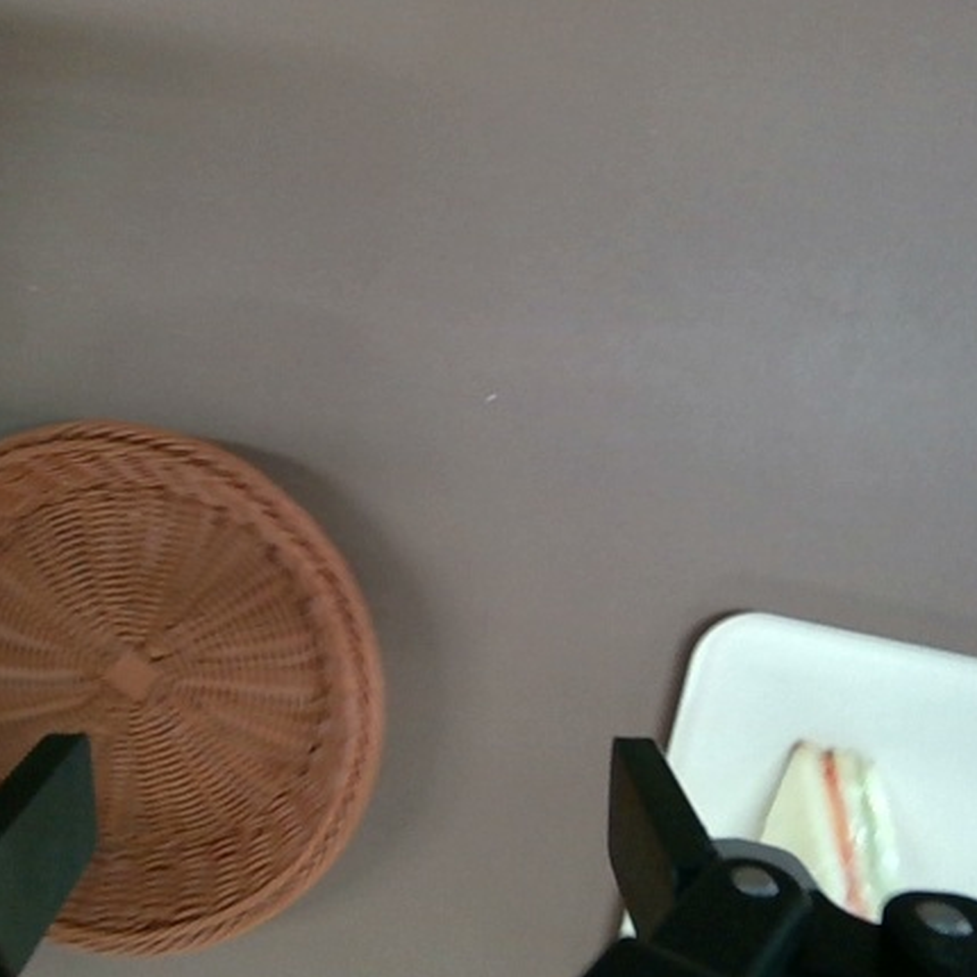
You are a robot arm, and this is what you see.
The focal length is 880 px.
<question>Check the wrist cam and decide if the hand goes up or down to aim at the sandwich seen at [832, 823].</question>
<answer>down</answer>
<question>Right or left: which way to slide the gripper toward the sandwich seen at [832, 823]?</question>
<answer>right</answer>
